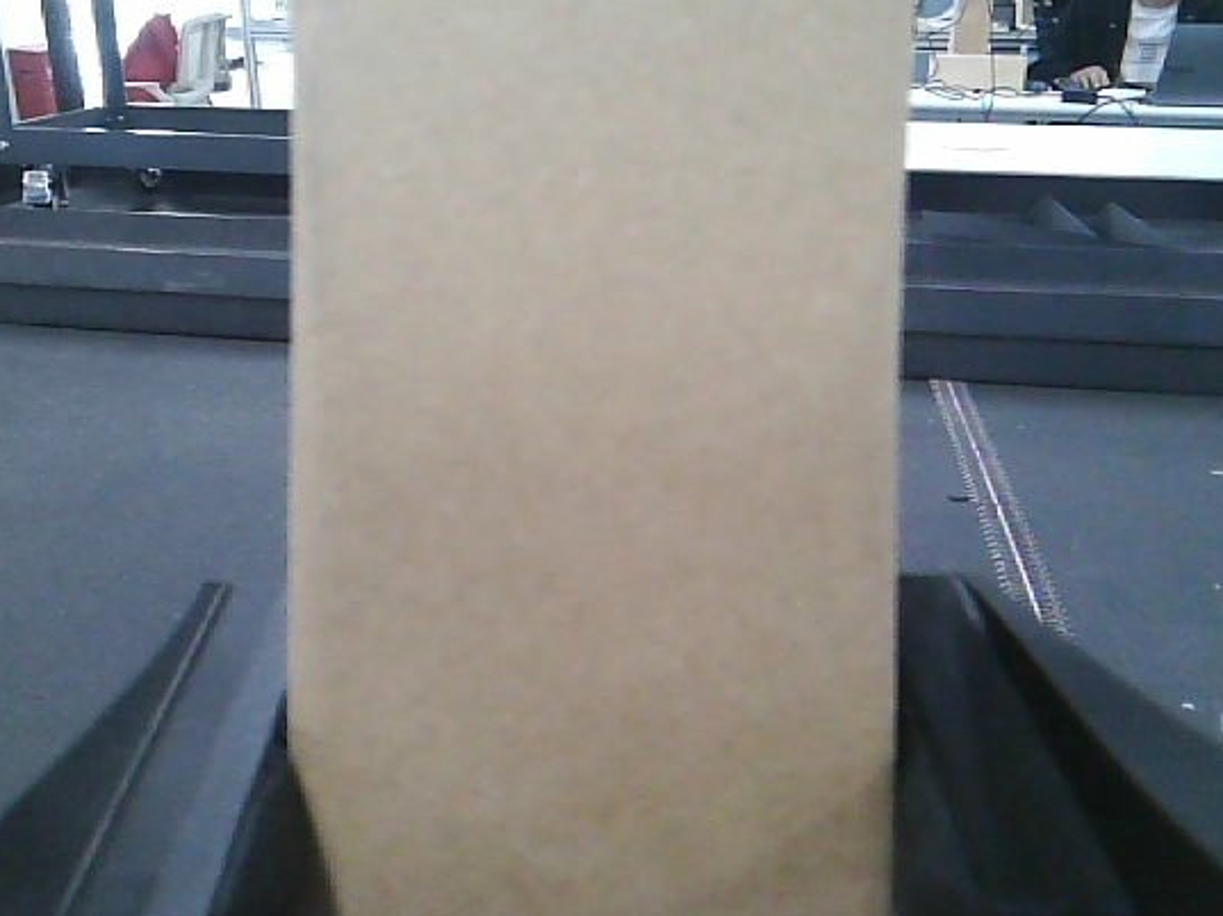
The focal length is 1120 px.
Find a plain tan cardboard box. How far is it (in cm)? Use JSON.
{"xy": [602, 292], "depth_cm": 8.7}
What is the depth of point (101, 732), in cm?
8.3
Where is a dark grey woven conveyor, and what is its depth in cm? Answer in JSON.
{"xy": [58, 477], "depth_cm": 77.2}
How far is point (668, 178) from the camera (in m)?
0.086
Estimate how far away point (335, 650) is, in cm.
8.7
